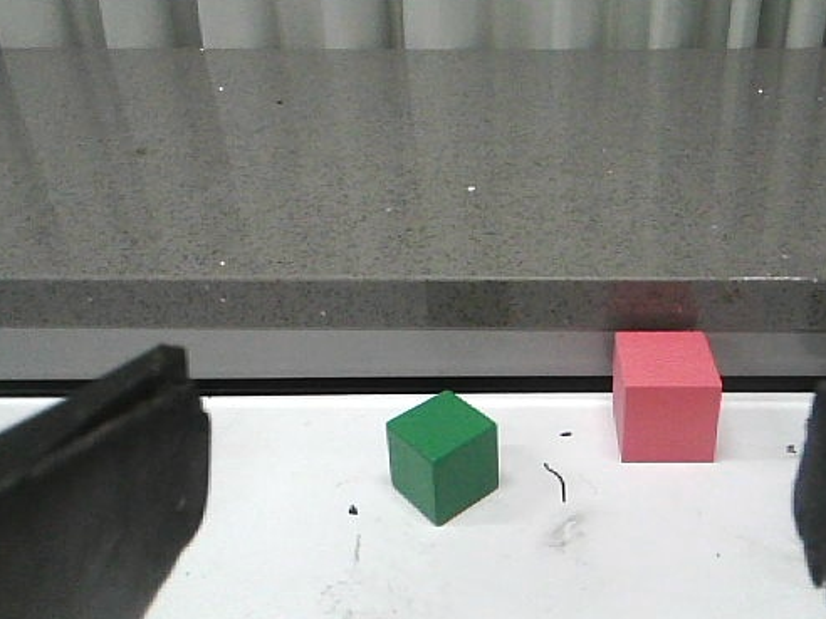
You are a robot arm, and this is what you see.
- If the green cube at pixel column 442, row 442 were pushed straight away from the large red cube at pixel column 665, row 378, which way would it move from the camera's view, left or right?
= left
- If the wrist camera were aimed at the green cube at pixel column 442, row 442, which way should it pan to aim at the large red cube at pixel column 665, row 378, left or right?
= right
